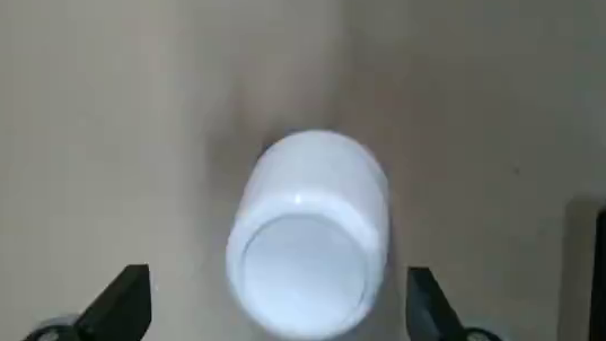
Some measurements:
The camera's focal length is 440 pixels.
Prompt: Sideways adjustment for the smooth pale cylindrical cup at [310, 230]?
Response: 1.1 cm to the right.

